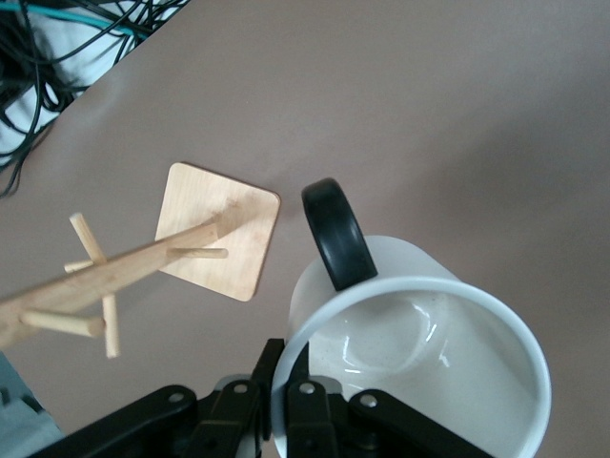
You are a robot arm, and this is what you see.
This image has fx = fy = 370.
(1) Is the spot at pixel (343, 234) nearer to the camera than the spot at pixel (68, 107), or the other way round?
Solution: spot at pixel (343, 234)
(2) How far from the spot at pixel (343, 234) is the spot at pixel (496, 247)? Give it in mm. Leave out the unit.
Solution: 409
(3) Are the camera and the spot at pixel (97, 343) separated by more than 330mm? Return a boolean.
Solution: true
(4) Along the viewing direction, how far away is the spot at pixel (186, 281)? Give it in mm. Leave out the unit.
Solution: 550
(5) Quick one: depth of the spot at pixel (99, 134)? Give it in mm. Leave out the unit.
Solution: 531
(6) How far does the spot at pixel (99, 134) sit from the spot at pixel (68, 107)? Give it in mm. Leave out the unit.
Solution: 61
